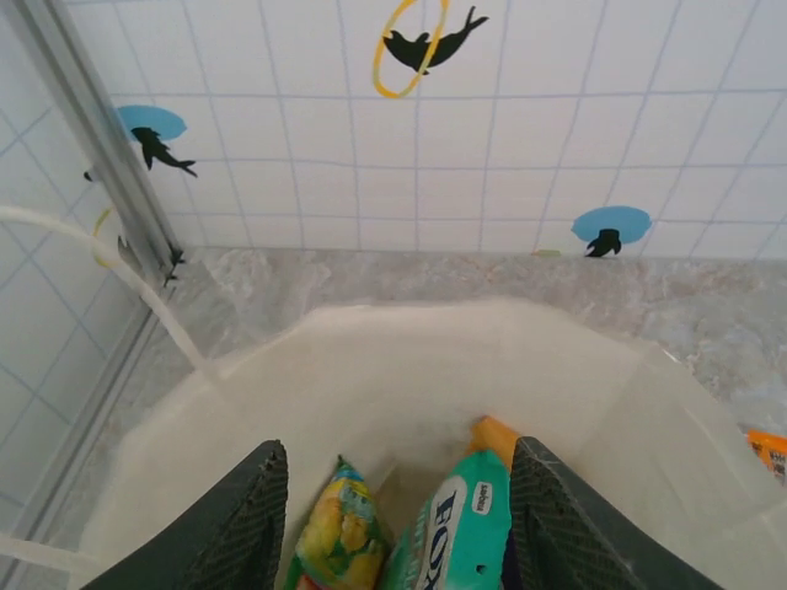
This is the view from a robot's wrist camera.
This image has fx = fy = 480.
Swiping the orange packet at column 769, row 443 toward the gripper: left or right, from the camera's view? left
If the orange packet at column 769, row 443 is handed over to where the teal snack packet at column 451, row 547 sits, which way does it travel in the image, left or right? left
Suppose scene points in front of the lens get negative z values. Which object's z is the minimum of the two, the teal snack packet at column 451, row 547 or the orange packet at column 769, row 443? the orange packet
